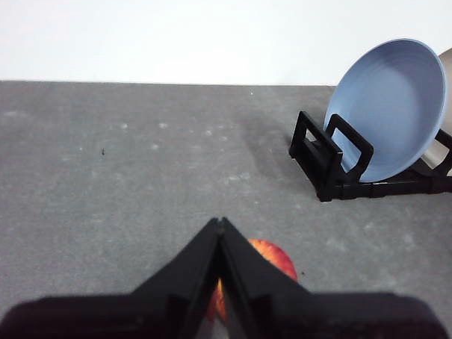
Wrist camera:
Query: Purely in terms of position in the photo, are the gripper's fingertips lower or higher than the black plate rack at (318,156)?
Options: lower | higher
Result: lower
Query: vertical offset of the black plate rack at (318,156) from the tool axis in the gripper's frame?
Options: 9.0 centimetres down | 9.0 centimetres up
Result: 9.0 centimetres down
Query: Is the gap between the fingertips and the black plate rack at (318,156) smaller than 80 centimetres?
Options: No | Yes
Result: Yes
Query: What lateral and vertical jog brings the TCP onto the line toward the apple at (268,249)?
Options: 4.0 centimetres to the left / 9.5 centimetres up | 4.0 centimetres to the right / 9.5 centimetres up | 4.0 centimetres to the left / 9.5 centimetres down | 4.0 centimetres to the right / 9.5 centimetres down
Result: 4.0 centimetres to the right / 9.5 centimetres down
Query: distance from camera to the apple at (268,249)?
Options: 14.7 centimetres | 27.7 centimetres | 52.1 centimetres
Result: 27.7 centimetres
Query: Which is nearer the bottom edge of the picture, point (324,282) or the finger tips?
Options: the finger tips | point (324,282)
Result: point (324,282)
